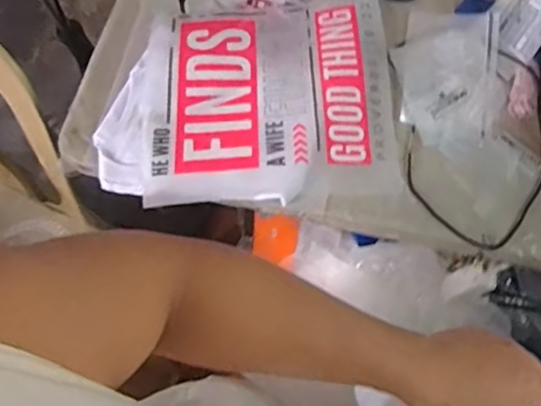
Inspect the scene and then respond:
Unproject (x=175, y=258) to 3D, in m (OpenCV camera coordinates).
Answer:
(-0.056, 0.032, 0.375)

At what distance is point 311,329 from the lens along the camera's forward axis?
1.357 ft

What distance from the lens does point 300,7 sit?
838mm

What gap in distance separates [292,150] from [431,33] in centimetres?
27.6

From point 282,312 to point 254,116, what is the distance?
39.9cm

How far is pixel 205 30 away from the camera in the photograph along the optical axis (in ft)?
2.683

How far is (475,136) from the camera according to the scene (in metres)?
0.738

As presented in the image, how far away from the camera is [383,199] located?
71.2cm

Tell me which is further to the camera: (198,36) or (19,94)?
(19,94)

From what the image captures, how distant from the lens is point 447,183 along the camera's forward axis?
721 millimetres

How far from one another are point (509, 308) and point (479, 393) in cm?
48.4

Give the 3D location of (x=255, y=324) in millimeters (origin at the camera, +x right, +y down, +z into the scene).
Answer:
(-8, 78, 406)

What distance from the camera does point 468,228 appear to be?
0.704 metres

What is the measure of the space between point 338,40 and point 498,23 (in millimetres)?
217

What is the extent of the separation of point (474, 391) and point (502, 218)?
31.0cm

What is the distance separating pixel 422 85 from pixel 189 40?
32.6 centimetres

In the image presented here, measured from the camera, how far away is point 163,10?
2.798 ft

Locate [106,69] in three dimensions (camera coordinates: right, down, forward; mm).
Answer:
(-222, -188, 818)

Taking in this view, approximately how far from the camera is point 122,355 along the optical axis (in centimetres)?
35.1
